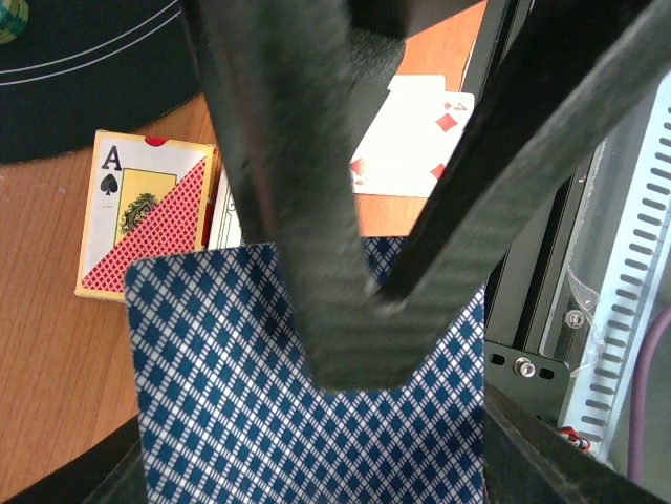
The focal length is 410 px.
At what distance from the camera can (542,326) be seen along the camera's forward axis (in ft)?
0.89

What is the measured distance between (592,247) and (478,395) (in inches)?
9.90

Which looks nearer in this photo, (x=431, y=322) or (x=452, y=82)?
(x=431, y=322)

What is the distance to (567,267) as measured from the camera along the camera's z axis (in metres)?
0.27

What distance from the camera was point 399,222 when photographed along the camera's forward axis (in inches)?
10.23

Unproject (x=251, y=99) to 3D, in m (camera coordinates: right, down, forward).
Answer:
(-0.009, -0.016, 0.044)

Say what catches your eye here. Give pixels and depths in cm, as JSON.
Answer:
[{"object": "deck", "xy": [262, 420], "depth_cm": 6.2}]

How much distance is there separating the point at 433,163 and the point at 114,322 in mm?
217

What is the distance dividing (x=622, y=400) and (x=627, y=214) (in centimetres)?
12.7

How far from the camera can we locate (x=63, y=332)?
23.8 centimetres

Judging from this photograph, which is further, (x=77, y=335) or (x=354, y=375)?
(x=77, y=335)

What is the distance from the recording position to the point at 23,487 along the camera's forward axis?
235 millimetres

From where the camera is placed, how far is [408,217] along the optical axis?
0.854ft

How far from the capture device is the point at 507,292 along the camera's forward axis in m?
0.27

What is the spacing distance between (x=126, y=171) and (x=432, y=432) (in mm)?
215

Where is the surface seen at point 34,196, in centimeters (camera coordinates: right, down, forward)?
(-17.4, -3.4, 23.8)

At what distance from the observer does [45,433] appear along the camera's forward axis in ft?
0.78

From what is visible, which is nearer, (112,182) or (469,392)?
(469,392)
